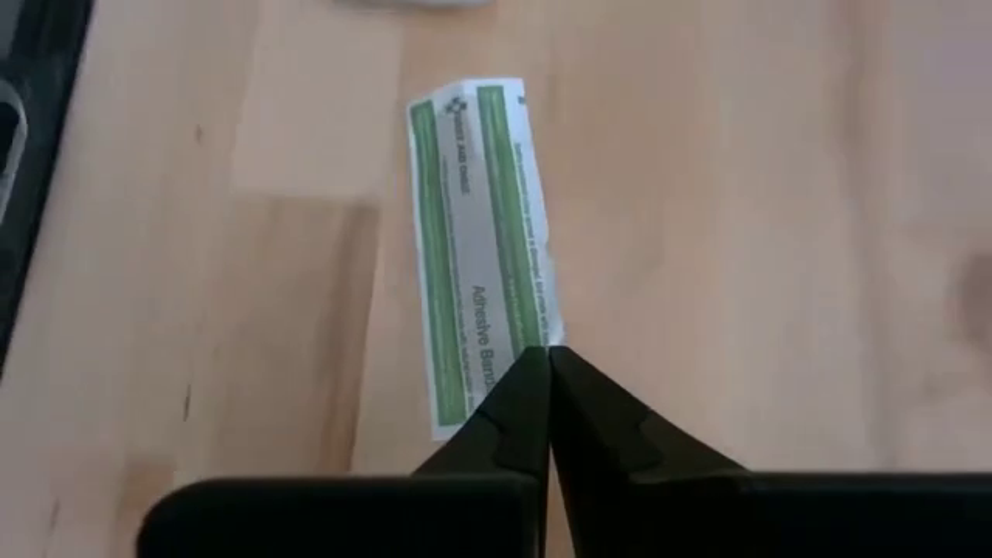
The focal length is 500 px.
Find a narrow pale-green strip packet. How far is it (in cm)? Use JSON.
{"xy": [482, 233], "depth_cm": 12.7}
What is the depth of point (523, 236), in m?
0.126
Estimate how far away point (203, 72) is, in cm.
13.9
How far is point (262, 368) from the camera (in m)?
0.124
